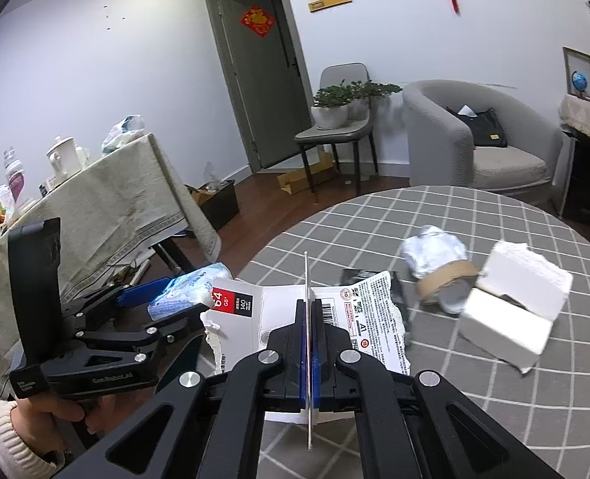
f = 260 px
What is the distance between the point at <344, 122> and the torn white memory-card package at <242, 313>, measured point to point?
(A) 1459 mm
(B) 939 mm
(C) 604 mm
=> (A)
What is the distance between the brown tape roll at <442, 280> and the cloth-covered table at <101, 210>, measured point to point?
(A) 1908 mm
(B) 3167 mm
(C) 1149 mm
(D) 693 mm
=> (D)
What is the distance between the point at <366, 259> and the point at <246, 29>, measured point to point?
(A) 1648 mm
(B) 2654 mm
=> (B)
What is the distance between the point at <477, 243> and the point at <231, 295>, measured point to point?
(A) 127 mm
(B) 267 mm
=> (B)
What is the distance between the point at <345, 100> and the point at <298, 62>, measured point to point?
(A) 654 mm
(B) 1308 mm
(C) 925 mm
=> (A)
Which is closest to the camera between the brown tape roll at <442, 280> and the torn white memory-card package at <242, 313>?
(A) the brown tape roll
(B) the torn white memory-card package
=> (B)
